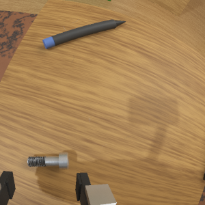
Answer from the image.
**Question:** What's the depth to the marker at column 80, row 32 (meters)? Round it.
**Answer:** 0.18 m.

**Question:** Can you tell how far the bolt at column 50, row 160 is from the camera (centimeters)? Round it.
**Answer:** 13 cm.

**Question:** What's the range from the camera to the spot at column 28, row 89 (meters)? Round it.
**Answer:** 0.16 m.

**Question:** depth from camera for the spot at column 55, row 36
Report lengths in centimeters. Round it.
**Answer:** 17 cm.

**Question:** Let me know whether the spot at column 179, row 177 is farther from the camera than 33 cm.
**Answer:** No.

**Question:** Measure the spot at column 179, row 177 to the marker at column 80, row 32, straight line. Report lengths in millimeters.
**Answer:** 239 mm.

